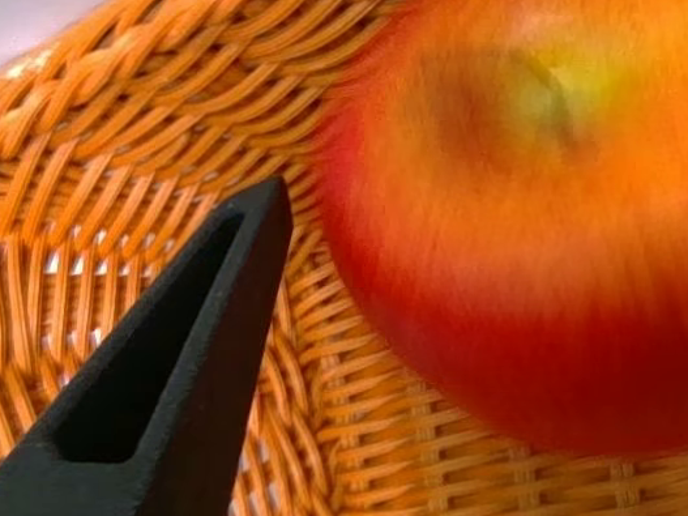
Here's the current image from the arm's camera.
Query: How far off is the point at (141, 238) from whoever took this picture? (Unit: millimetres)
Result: 214
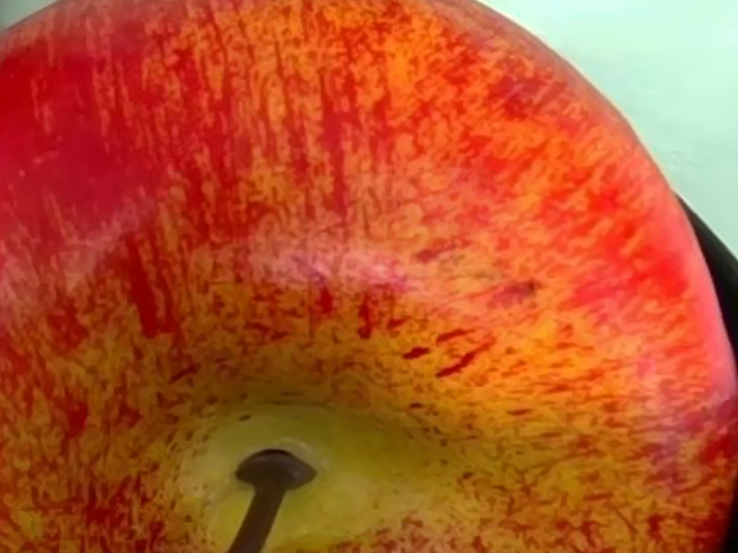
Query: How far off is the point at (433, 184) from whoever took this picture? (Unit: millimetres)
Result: 71
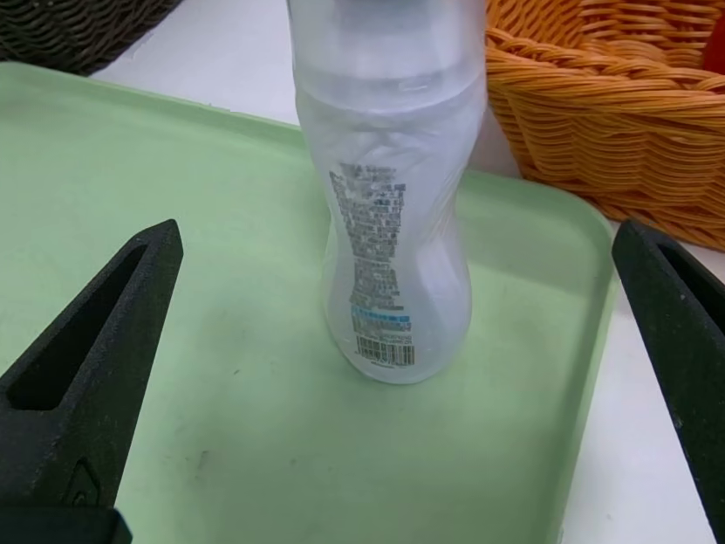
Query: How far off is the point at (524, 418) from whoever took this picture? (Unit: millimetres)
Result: 189
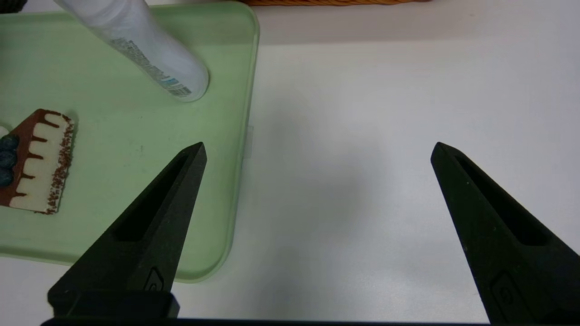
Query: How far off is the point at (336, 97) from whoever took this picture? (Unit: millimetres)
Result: 265
